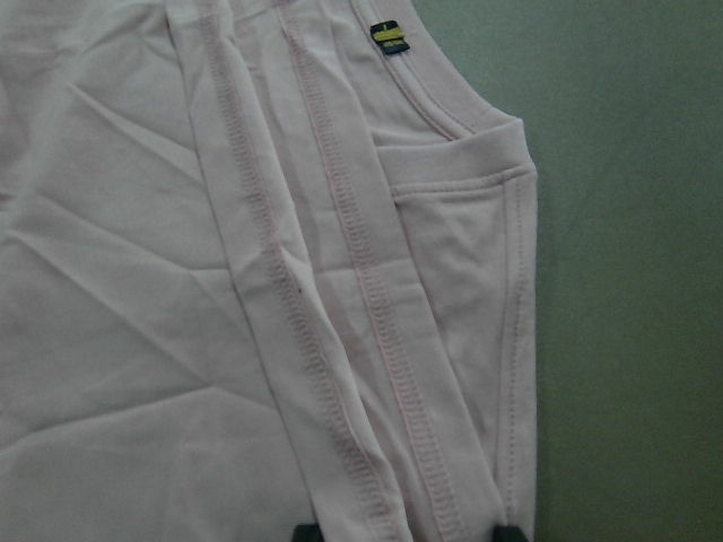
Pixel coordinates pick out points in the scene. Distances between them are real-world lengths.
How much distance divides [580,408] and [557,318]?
0.096ft

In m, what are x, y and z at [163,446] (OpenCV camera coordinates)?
(-0.062, 0.055, 0.162)

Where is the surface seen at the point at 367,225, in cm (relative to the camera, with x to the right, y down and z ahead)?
(0.2, -1.6, 18.7)

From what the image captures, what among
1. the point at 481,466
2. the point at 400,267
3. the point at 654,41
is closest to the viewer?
the point at 481,466

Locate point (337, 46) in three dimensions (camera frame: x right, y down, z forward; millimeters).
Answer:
(-11, -92, 216)

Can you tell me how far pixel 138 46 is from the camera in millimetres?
217

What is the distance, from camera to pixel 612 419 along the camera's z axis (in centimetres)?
16.3

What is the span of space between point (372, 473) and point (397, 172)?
4.14 inches

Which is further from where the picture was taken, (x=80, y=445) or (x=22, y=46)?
(x=22, y=46)

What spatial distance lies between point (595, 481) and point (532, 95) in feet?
0.465

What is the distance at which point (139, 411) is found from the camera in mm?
166

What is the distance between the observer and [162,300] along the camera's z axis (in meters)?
0.178

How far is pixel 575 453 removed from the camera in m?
0.160

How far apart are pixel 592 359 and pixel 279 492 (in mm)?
107

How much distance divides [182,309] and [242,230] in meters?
0.034

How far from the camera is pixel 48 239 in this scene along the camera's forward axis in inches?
7.35

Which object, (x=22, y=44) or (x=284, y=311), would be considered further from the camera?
(x=22, y=44)

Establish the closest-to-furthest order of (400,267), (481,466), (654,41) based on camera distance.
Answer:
(481,466)
(400,267)
(654,41)

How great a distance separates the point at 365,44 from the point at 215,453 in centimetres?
16.7

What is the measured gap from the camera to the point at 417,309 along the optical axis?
17.6 centimetres

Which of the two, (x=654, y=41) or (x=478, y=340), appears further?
(x=654, y=41)

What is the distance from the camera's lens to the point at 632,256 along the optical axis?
0.182 meters

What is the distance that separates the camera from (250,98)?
8.10 inches
